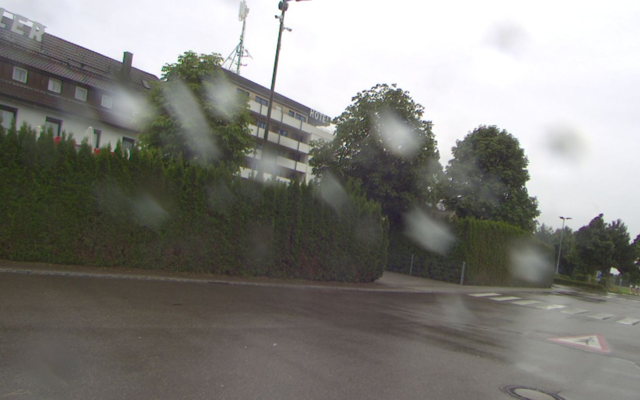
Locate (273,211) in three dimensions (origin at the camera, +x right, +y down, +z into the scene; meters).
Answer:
(-1.34, 0.36, 14.67)

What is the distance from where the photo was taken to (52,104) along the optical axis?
33.3 metres

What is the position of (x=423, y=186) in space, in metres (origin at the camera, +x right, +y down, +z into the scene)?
(4.64, -0.59, 22.00)

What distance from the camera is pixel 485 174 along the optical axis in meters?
36.1

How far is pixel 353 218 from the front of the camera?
53.6ft

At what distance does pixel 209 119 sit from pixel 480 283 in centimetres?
1423

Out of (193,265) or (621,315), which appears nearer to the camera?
(193,265)

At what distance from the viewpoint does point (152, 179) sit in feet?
42.6

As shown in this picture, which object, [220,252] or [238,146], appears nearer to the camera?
[220,252]

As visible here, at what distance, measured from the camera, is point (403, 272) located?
22803 mm

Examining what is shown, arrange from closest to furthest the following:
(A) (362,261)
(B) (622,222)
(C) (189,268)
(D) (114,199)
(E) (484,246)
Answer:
(D) (114,199), (C) (189,268), (A) (362,261), (E) (484,246), (B) (622,222)

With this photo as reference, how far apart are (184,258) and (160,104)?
5.14 m

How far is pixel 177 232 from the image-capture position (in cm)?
1318

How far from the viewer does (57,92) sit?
1350 inches

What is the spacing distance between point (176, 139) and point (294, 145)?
57.5 m

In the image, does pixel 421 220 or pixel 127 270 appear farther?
pixel 421 220

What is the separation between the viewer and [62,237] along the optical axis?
11.9 metres

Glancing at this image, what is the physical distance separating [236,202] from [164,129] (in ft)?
17.9

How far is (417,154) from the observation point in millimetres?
21468

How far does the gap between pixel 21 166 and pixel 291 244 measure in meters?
7.08

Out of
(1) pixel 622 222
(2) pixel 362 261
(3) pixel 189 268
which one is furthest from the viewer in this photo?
(1) pixel 622 222

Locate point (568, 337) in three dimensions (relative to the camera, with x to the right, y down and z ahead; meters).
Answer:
(5.48, 2.89, 10.32)

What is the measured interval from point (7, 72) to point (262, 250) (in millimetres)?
26091
